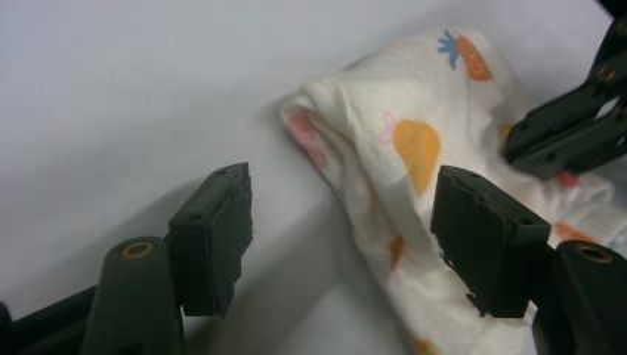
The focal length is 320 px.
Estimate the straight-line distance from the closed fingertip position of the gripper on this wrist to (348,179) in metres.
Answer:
0.014

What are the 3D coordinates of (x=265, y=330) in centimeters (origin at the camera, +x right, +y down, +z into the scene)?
(-1.6, 5.1, 10.7)

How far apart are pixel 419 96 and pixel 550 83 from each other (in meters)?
0.185

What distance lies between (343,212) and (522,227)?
2.98 inches

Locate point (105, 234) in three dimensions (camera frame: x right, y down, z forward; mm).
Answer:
(-66, 18, 101)

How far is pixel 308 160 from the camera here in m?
0.137

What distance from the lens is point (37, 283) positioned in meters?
0.090

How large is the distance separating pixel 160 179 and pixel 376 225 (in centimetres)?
8.0

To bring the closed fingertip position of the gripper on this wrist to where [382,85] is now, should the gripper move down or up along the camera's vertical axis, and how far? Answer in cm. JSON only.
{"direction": "up", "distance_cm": 4.2}

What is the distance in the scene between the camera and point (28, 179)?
0.323ft

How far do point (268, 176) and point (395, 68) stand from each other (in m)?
0.067

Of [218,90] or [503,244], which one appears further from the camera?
[218,90]

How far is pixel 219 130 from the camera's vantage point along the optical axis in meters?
0.127

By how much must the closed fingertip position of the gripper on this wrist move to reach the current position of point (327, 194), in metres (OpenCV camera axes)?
(-0.004, 0.000, 0.021)

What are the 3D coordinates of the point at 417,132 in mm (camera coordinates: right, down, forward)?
(39, -17, 119)

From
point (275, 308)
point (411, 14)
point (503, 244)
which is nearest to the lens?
point (503, 244)

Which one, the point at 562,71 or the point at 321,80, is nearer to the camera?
the point at 321,80

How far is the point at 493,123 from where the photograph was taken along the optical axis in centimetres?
15.5

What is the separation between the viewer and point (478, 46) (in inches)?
6.56

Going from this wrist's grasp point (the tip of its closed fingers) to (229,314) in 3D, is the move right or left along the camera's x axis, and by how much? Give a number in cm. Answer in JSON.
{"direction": "left", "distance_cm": 3.7}

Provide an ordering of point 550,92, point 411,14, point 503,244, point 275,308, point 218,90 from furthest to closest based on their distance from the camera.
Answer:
point 550,92 > point 411,14 > point 218,90 > point 275,308 > point 503,244

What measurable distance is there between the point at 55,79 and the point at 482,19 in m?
0.266

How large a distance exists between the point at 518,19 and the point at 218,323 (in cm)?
31.0

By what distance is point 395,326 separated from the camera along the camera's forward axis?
123mm

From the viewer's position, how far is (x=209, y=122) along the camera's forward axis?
0.416 ft

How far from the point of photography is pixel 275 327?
108mm

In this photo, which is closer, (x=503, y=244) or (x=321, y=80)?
(x=503, y=244)
